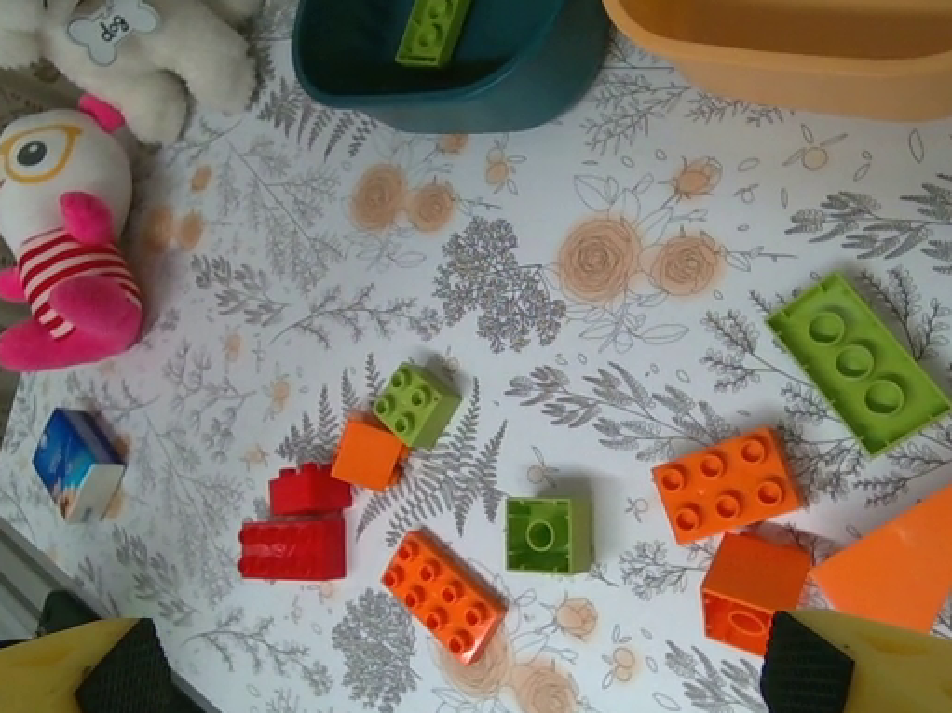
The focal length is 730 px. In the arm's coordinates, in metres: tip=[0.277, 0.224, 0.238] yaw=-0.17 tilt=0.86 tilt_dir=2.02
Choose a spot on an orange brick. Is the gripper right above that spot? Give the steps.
Orange brick: pixel (753, 581)
Going straight down, the gripper lands at: (781, 572)
Offset right in the picture ≈ -0.009 m
Offset up in the picture ≈ -0.003 m
Picture right, in the arm's axes = (cos(yaw), sin(yaw)) = (cos(-0.17), sin(-0.17)) = (0.986, -0.169)
Picture up, in the arm's axes = (-sin(yaw), cos(yaw)) = (0.169, 0.986)
Move = offset right × picture right + offset up × picture up = -0.009 × (0.986, -0.169) + (-0.003) × (0.169, 0.986) = (-0.009, -0.001) m
Target = tip + move = (0.277, 0.224) + (-0.009, -0.001) = (0.268, 0.223) m
Distance to move = √((-0.009)² + (-0.001)²) = 0.009 m
Lined up (within 0.02 m)? 0.009 < 0.02, so yes
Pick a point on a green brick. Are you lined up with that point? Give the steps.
Green brick: pixel (872, 382)
Going straight down, the gripper lands at: (781, 572)
Offset right in the picture ≈ 0.037 m
Offset up in the picture ≈ 0.065 m
Picture right, in the arm's axes = (cos(yaw), sin(yaw)) = (cos(-0.17), sin(-0.17)) = (0.986, -0.169)
Picture up, in the arm's axes = (-sin(yaw), cos(yaw)) = (0.169, 0.986)
Move = offset right × picture right + offset up × picture up = 0.037 × (0.986, -0.169) + 0.065 × (0.169, 0.986) = (0.047, 0.058) m
Target = tip + move = (0.277, 0.224) + (0.047, 0.058) = (0.324, 0.282) m
Distance to move = √(0.047² + 0.058²) = 0.075 m
Lined up (within 0.02 m)? 0.075 ≥ 0.02, so no
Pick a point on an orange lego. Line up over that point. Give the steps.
Orange lego: pixel (435, 585)
Going straight down, the gripper lands at: (781, 572)
Offset right in the picture ≈ -0.159 m
Offset up in the picture ≈ -0.007 m
Picture right, in the arm's axes = (cos(yaw), sin(yaw)) = (cos(-0.17), sin(-0.17)) = (0.986, -0.169)
Picture up, in the arm's axes = (-sin(yaw), cos(yaw)) = (0.169, 0.986)
Move = offset right × picture right + offset up × picture up = -0.159 × (0.986, -0.169) + (-0.007) × (0.169, 0.986) = (-0.158, 0.020) m
Target = tip + move = (0.277, 0.224) + (-0.158, 0.020) = (0.119, 0.244) m
Distance to move = √((-0.158)² + 0.020²) = 0.159 m
Lined up already (within 0.02 m)? 0.159 ≥ 0.02, so no
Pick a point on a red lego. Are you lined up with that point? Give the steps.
Red lego: pixel (300, 492)
Going straight down, the gripper lands at: (781, 572)
Offset right in the picture ≈ -0.230 m
Offset up in the picture ≈ 0.040 m
Picture right, in the arm's axes = (cos(yaw), sin(yaw)) = (cos(-0.17), sin(-0.17)) = (0.986, -0.169)
Picture up, in the arm's axes = (-sin(yaw), cos(yaw)) = (0.169, 0.986)
Move = offset right × picture right + offset up × picture up = -0.230 × (0.986, -0.169) + 0.040 × (0.169, 0.986) = (-0.220, 0.078) m
Target = tip + move = (0.277, 0.224) + (-0.220, 0.078) = (0.057, 0.302) m
Distance to move = √((-0.220)² + 0.078²) = 0.233 m
Lined up (within 0.02 m)? 0.233 ≥ 0.02, so no
